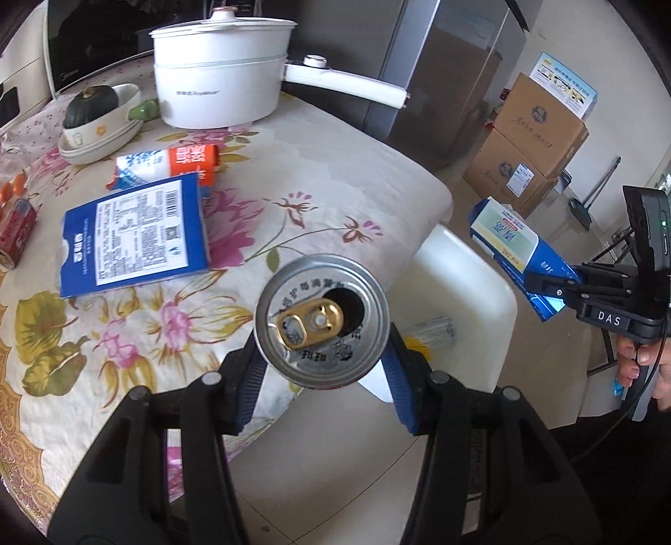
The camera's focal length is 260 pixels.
How far away does the white pot @ (218,75) sit from the point where this was shot? (Unit: cm) A rough figure will do.

~25 cm

The flowered tablecloth @ (319,176): more than 70 cm from the lens or not? (yes/no)

no

Camera-to-white-and-orange milk carton @ (168,163) range? (Unit: cm) A rough figure will do.

~23 cm

How far back from the lens is the white plastic bin @ (466,293)? (Unit: cm) A rough figure will do.

~41 cm

From the camera, how far is the spot at pixel (349,469)? (Unit: cm) A rough figure will do.

~38 cm

How far off is the flat blue box @ (134,234) from whoever took this picture? (Unit: cm) A rough figure will do.

~18 cm

From where this photo was taken, how far away is the red drink can @ (321,323)? (Unit: cm) A rough figure will do.

~8 cm

